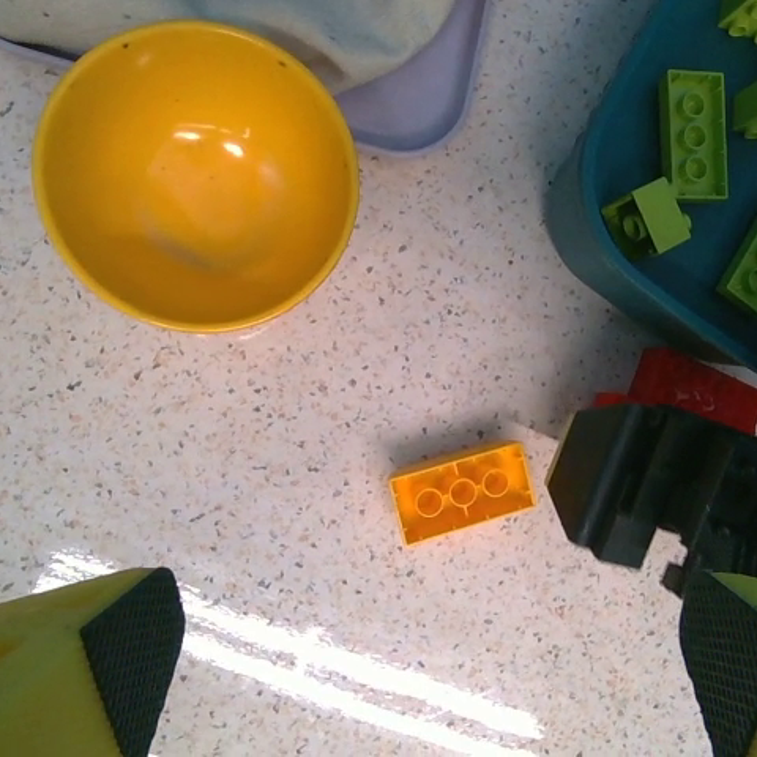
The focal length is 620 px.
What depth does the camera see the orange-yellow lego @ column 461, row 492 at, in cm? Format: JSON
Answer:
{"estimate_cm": 27.9}
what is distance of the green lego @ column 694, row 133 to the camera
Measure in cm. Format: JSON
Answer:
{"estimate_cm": 30.9}
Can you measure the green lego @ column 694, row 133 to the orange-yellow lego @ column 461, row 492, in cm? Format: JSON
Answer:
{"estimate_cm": 21.6}
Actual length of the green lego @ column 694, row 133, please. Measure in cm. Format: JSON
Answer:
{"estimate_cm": 6.7}
